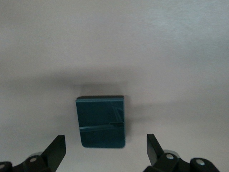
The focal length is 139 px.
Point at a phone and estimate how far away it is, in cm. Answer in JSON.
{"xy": [101, 121], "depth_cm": 20.5}
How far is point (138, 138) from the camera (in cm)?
22.6
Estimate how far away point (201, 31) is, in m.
0.179
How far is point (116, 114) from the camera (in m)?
0.201
